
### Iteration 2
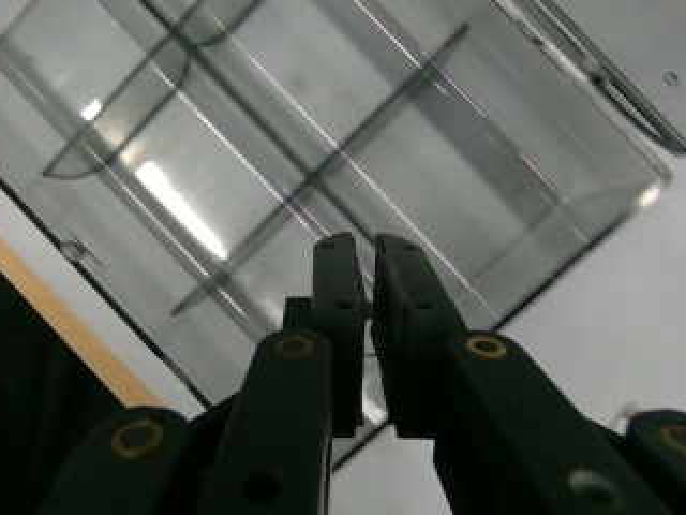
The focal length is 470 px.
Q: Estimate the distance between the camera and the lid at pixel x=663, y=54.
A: 0.147 meters

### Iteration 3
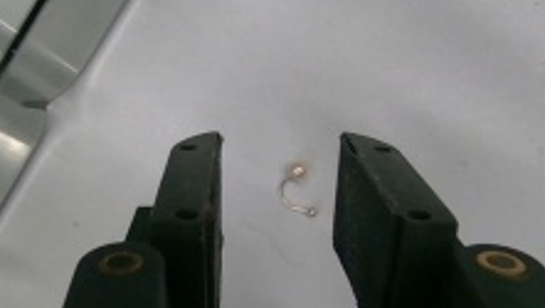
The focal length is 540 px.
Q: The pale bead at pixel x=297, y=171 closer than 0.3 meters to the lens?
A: Yep
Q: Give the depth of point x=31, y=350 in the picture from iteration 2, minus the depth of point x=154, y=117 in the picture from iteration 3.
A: 0.097 meters
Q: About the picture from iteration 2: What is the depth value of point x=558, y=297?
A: 0.156 meters
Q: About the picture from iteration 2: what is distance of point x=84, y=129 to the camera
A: 0.157 meters
